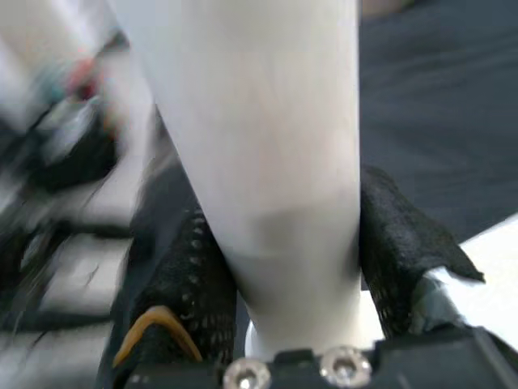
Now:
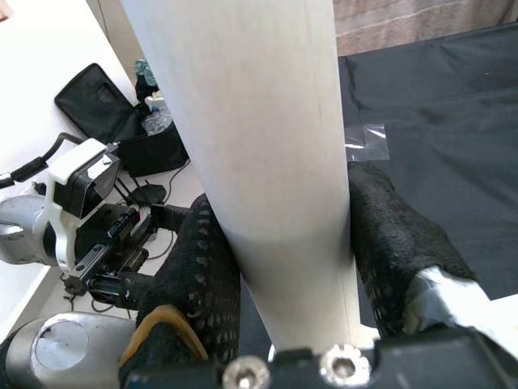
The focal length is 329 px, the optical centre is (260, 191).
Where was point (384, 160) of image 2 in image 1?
hidden
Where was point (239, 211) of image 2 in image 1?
moved
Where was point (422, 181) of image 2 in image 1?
[372, 134]
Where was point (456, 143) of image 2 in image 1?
[401, 96]
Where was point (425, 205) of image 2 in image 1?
[377, 158]
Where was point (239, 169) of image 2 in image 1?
moved
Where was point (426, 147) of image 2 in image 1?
[372, 101]
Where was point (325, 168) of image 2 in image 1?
moved
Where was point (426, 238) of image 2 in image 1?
on the gripper
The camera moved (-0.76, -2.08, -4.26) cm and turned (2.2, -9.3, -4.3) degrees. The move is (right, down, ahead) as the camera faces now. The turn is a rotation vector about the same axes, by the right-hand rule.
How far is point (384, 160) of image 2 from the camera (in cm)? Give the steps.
In image 1: hidden, so can't triangulate
Depth by eye ≈ 34.4 cm
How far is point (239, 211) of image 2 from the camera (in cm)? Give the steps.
In image 1: it moved, so can't triangulate
Depth by eye ≈ 6.6 cm
